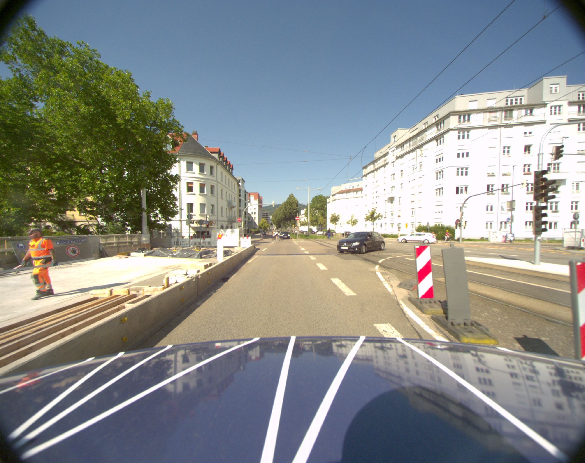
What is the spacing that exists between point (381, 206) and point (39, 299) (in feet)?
182

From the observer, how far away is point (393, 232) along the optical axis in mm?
46917

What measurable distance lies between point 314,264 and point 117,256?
14564 millimetres

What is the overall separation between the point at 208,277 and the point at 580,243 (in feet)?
103

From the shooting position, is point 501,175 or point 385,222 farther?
point 385,222

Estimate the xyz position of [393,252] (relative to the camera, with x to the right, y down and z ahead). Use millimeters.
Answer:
(7102, 1316, 14570)

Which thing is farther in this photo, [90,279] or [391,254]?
[391,254]

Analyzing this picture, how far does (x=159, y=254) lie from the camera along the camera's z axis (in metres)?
14.4

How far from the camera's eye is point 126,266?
34.4 feet

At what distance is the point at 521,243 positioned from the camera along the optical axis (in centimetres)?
2728

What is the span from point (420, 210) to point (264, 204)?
2915 centimetres

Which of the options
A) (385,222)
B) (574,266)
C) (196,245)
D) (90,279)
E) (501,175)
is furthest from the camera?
(385,222)

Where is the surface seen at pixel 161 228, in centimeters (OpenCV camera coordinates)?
(-1381, -59, 2142)

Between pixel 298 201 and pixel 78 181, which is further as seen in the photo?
pixel 298 201

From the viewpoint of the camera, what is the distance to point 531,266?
27.7 feet

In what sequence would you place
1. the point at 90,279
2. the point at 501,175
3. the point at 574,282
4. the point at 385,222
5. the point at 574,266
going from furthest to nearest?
the point at 385,222, the point at 501,175, the point at 574,266, the point at 90,279, the point at 574,282

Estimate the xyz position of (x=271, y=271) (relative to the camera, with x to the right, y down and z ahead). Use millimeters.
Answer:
(-930, 1573, 8549)

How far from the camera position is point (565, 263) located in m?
10.5

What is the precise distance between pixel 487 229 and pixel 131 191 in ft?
152

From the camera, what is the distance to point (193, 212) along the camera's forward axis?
1470 inches

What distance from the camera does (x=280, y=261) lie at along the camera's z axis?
11.1 meters

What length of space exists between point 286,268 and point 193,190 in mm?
34059

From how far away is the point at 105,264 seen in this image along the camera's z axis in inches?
436
